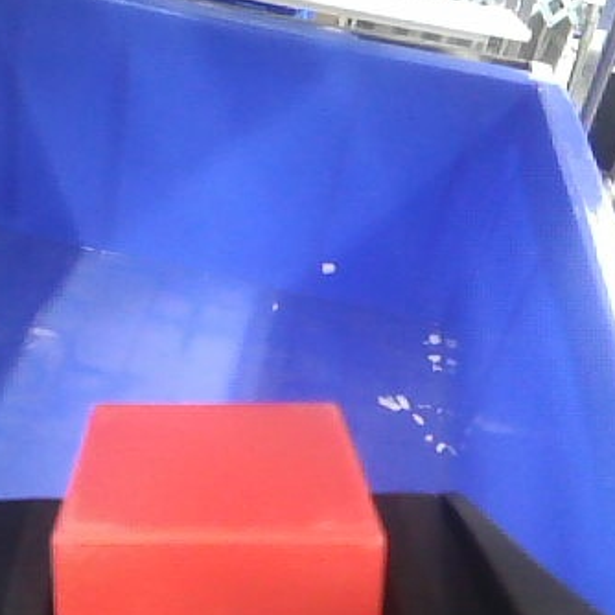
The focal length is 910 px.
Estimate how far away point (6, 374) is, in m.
0.498
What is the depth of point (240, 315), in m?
0.568
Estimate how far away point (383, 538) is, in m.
0.094
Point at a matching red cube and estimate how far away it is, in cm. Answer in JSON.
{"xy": [218, 573], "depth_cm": 9.2}
